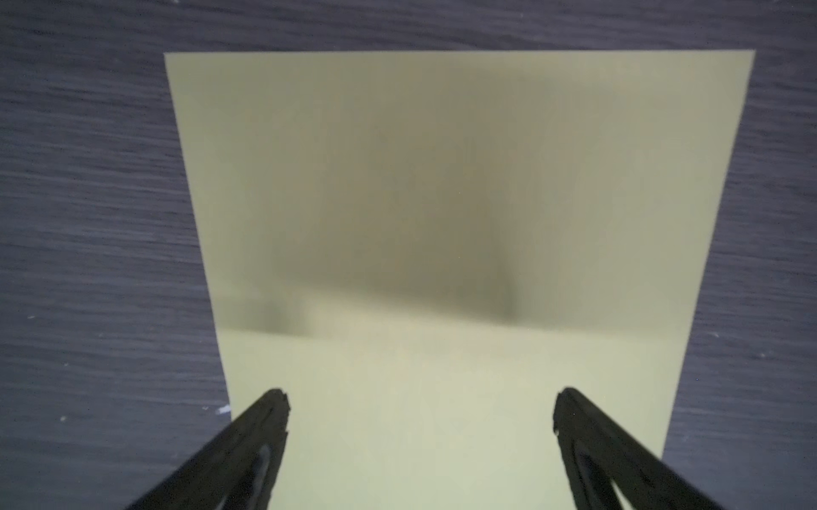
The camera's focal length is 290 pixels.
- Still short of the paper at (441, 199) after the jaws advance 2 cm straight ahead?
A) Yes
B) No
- A
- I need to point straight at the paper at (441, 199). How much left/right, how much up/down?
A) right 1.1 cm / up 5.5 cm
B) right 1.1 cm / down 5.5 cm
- A
